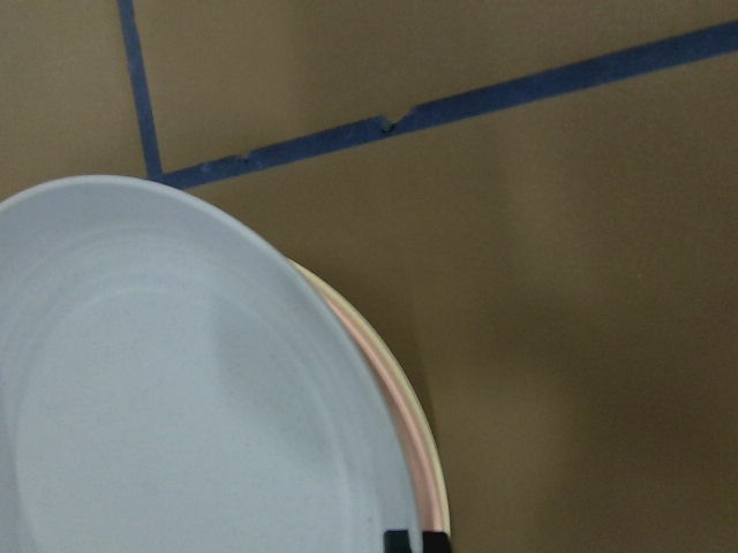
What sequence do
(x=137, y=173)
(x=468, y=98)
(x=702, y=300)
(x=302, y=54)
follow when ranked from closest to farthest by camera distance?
1. (x=702, y=300)
2. (x=468, y=98)
3. (x=302, y=54)
4. (x=137, y=173)

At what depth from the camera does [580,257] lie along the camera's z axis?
191mm

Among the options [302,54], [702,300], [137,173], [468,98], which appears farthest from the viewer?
[137,173]

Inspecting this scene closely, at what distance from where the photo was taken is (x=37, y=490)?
8.66 inches

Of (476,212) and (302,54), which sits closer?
(476,212)

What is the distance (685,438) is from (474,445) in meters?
0.07

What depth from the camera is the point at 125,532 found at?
0.21 m

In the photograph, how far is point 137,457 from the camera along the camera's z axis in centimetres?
20.8

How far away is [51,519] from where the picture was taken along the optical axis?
21.8cm

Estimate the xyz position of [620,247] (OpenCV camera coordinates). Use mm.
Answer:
(87, -10, 186)

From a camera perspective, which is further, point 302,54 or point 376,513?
point 302,54

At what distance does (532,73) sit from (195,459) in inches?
7.44

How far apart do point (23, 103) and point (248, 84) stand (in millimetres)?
149

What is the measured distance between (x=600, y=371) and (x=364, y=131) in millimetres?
129

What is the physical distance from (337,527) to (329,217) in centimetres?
12.1

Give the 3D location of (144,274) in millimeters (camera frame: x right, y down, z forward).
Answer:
(-85, 0, 201)

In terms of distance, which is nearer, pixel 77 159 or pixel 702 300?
pixel 702 300

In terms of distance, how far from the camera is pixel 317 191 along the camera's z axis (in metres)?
0.23

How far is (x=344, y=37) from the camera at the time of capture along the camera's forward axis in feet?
0.72

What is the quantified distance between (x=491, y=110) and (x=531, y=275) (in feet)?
0.21

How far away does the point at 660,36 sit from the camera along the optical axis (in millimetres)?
177

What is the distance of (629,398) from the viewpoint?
188 mm

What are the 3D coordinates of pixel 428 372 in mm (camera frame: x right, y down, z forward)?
(23, 40, 215)
